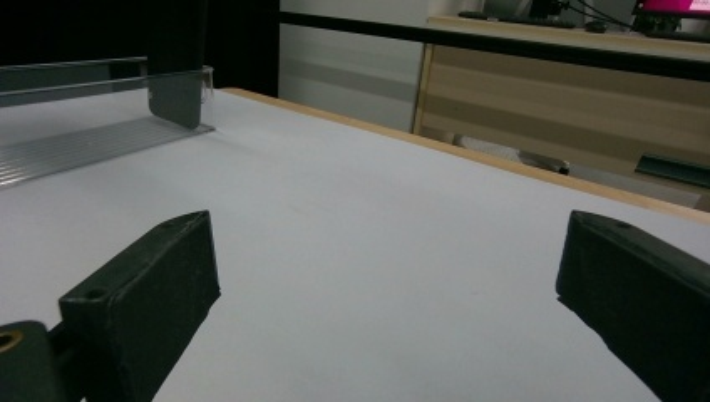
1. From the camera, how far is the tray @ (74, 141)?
About 12.8 in
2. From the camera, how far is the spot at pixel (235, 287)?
About 8.5 in
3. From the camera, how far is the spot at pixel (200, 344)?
About 7.1 in
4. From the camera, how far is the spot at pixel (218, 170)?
About 13.9 in
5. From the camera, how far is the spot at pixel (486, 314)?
About 8.3 in
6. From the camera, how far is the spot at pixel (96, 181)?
About 12.4 in
